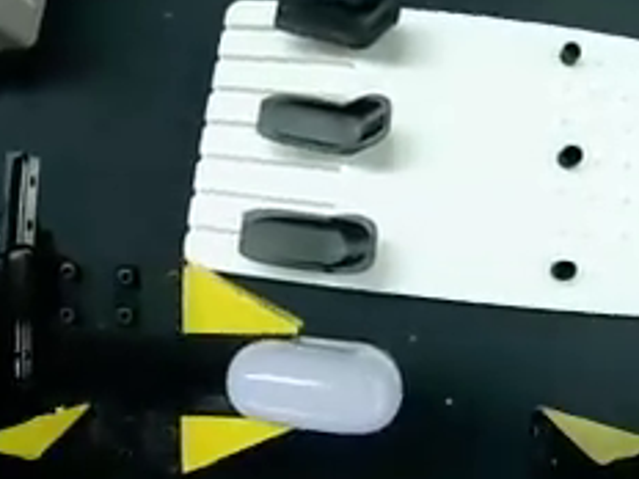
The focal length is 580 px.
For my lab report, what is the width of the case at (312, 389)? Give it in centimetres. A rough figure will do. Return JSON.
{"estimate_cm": 3}
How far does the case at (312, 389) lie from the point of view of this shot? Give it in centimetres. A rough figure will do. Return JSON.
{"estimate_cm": 15}
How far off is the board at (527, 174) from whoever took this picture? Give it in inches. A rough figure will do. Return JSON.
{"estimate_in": 12}
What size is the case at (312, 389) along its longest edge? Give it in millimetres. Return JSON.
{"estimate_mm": 49}
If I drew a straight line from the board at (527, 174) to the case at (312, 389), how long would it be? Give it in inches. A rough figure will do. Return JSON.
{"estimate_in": 8}
